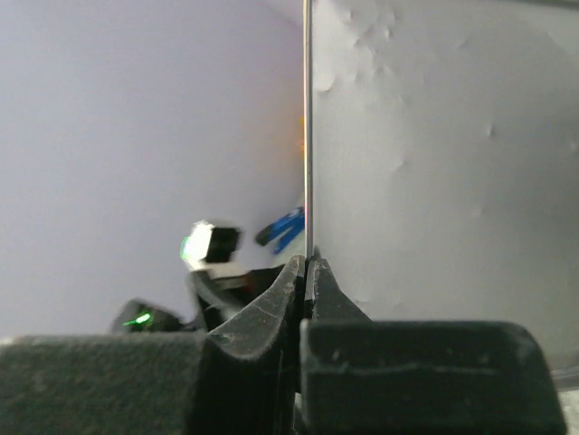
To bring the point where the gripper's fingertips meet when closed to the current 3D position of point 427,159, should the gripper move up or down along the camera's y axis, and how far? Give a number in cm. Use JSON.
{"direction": "up", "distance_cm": 3.9}

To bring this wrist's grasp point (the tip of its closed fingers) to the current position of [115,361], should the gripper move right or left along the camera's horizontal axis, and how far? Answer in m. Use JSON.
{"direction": "left", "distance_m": 0.023}

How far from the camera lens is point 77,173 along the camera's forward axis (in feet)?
2.534

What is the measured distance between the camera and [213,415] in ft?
0.124

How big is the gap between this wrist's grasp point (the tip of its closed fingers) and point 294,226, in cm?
71.5

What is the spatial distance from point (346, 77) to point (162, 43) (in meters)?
0.789

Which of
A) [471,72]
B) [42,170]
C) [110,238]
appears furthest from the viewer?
[110,238]

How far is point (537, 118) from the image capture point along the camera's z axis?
0.442 ft

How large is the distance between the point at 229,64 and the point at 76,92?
0.990ft

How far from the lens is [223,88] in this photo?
867 millimetres

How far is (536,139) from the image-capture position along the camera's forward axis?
13.6cm

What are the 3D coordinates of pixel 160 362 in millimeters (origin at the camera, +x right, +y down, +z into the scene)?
(-11, 12, 34)

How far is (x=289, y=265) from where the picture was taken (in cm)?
13.3

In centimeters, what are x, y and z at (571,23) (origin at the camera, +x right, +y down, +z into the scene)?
(10.0, -6.9, 12.9)

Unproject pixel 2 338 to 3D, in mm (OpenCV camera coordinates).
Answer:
(-510, 216, 747)

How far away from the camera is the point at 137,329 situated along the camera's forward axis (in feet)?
1.270

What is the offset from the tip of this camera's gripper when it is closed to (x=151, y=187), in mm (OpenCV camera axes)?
(-287, -80, 678)

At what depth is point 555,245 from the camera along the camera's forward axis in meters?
0.140

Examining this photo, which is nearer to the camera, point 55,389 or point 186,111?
point 55,389

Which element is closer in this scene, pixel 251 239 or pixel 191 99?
pixel 191 99

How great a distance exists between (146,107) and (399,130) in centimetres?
77.0

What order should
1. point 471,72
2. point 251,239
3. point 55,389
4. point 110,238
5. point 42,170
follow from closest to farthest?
point 55,389 → point 471,72 → point 42,170 → point 110,238 → point 251,239

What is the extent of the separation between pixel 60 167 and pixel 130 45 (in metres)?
0.268

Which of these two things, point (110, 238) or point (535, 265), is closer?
point (535, 265)

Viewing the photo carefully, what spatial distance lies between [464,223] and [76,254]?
796 mm

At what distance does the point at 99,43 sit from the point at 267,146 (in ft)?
1.242

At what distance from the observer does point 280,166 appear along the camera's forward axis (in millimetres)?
936
